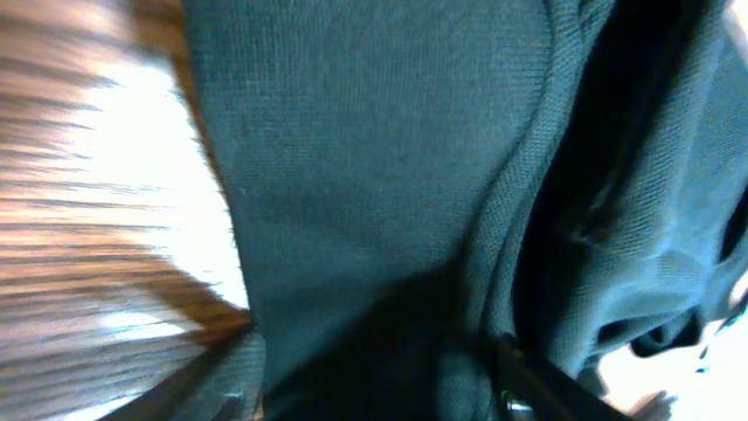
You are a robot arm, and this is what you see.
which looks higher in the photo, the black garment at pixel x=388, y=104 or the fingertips the black garment at pixel x=388, y=104
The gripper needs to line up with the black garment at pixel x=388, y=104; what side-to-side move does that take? right 0.3 centimetres
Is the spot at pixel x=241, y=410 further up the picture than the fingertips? no
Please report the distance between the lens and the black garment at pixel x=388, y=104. 7.3 centimetres
